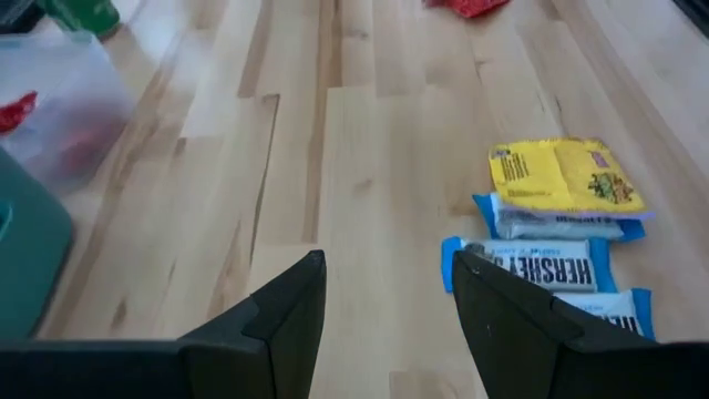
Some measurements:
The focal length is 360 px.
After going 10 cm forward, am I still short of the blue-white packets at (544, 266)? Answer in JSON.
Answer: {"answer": false}
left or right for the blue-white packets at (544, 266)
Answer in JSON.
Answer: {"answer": "right"}
